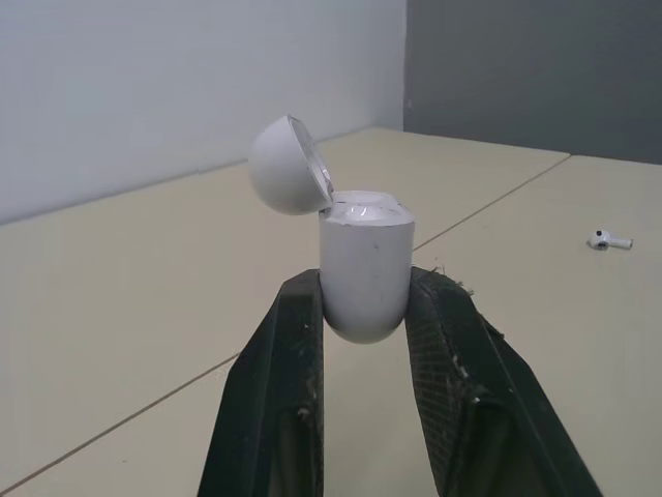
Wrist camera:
[INFO] camera depth of the case near (362, 265): 3 inches
[INFO] range the earbud near (608, 239) to the case near (362, 265): 14 inches
[INFO] measured distance the spot at (394, 258) to the spot at (599, 231): 13 inches
[INFO] the earbud near (608, 239) depth value: 13 inches
